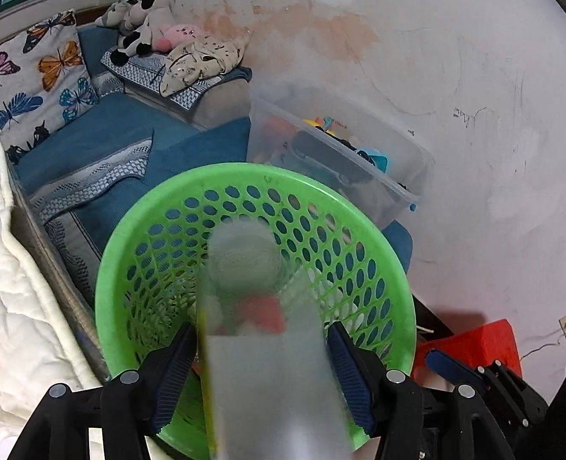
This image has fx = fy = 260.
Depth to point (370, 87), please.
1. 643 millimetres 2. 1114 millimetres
1
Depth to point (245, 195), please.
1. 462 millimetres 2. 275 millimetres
2
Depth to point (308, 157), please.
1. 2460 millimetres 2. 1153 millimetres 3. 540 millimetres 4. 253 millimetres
3
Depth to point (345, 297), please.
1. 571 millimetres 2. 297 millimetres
2
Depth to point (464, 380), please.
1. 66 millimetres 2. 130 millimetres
2
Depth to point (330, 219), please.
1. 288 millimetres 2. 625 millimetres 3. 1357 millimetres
1
